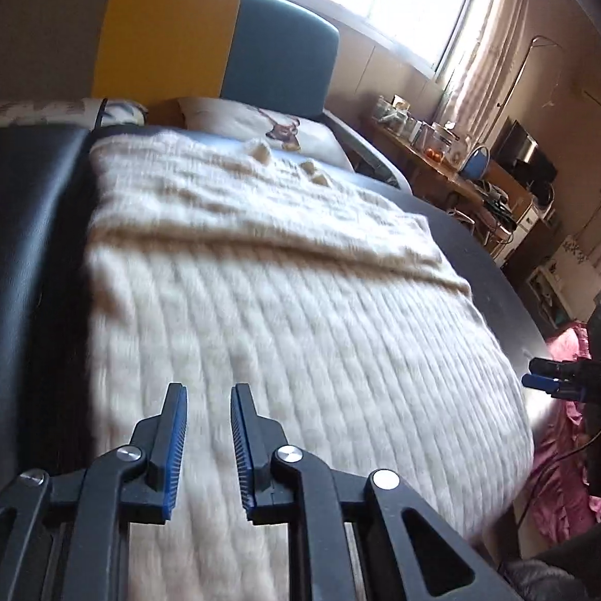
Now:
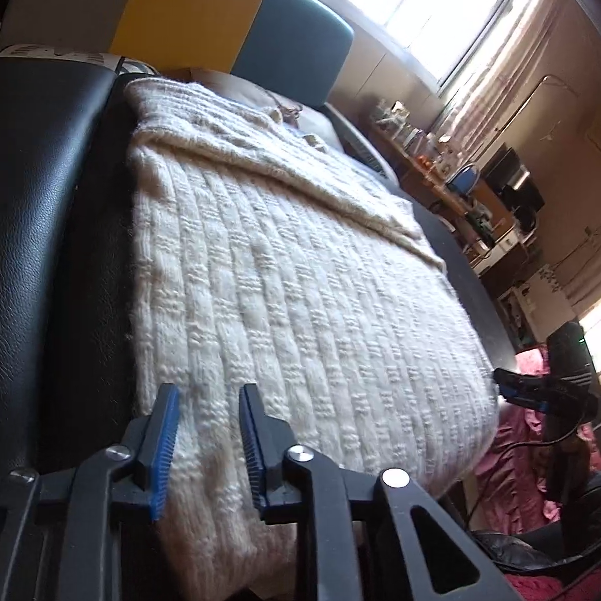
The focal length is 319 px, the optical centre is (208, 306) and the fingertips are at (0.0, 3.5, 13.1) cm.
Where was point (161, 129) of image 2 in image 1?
[116, 218]
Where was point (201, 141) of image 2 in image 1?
[165, 222]
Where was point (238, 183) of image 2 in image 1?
[218, 262]
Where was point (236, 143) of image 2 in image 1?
[211, 209]
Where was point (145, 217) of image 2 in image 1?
[100, 352]
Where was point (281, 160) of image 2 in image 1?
[266, 218]
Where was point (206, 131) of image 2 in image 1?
[173, 201]
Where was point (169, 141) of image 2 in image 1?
[128, 231]
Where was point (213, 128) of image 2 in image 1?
[183, 194]
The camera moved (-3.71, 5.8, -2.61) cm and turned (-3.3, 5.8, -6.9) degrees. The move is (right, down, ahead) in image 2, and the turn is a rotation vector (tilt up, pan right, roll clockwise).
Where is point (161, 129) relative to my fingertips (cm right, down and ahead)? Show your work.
In image 1: (116, 218)
Lens distortion: large, but it mostly cancels out here
Without the rotation = (116, 218) rotated by (3.3, -5.8, 6.9) degrees = (91, 181)
Disparity in x = 91 − 161 = -70 px
Pixels from centre = 91 − 208 = -117 px
Depth = (focal length × move right − pixels from centre × move ahead) / disparity = (319 × (-3.71) − (-117) × (-2.61)) / (-70) = (-1183.49 − 305.37) / (-70) = -1488.86 / (-70) = 21.3 cm
Right of the camera ≈ -3.5 cm
Down from the camera ≈ -13.4 cm
Offset = (right, down, depth) − fingertips = (-3.5, -13.4, 21.3) − (0.0, 3.5, 13.1) = (-3.5, -16.9, 8.2) cm
Between the fingers? no
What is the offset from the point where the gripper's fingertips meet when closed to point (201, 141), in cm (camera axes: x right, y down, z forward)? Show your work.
In image 1: (165, 222)
Lens distortion: large, but it mostly cancels out here
Without the rotation = (165, 222) rotated by (3.3, -5.8, 6.9) degrees = (143, 194)
Disparity in x = 143 − 201 = -58 px
Pixels from centre = 143 − 208 = -65 px
Depth = (focal length × move right − pixels from centre × move ahead) / disparity = (319 × (-3.71) − (-65) × (-2.61)) / (-58) = (-1183.49 − 169.65) / (-58) = -1353.14 / (-58) = 23.3 cm
Right of the camera ≈ -0.5 cm
Down from the camera ≈ -13.3 cm
Offset = (right, down, depth) − fingertips = (-0.5, -13.3, 23.3) − (0.0, 3.5, 13.1) = (-0.5, -16.8, 10.2) cm
Between the fingers? no
